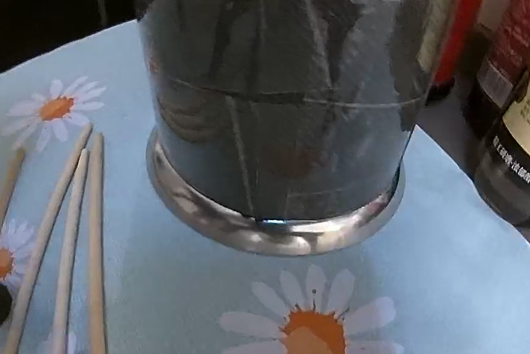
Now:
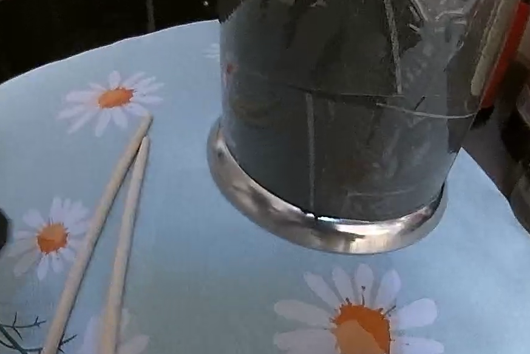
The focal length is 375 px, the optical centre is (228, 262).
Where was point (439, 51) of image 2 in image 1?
[371, 35]
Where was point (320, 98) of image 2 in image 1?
[242, 100]
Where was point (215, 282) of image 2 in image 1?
[158, 298]
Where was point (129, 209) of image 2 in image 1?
[69, 228]
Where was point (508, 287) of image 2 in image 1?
[475, 276]
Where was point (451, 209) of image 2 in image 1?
[409, 196]
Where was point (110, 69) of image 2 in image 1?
[51, 77]
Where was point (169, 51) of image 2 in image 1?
[111, 52]
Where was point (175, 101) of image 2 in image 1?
[115, 106]
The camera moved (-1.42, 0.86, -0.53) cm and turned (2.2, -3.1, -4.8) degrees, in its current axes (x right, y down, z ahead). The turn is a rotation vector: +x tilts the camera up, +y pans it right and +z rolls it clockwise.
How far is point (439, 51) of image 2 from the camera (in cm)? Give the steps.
Same point in image 1: (371, 35)
Lens distortion: too large to triangulate
Estimated depth ≈ 7.4 cm
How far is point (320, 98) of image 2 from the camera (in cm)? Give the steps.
Same point in image 1: (242, 100)
Lens distortion: too large to triangulate
Estimated depth ≈ 9.8 cm
